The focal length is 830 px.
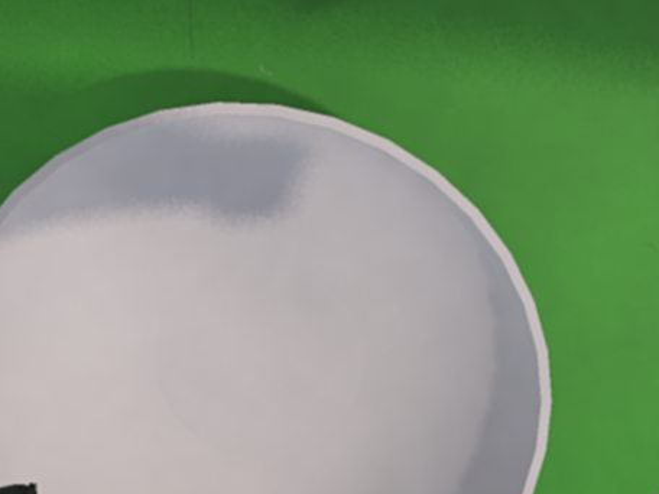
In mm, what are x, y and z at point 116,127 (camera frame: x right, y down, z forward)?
(-60, -33, 234)

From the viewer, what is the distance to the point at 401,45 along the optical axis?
276 mm

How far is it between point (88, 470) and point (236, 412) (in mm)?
56

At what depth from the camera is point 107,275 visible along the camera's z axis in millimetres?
285

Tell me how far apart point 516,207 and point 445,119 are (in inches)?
1.56

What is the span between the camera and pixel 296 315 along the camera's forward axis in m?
0.293

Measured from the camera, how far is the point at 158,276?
29.0cm

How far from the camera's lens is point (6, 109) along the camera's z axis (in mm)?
283

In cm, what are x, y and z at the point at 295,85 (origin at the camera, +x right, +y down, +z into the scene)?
(-1.1, -5.4, 28.0)

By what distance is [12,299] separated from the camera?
0.268 m

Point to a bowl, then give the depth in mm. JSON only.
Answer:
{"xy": [244, 374], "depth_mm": 299}

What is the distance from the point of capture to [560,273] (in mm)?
293

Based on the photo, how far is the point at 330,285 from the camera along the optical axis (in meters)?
0.291

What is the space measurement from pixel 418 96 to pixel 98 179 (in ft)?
0.354
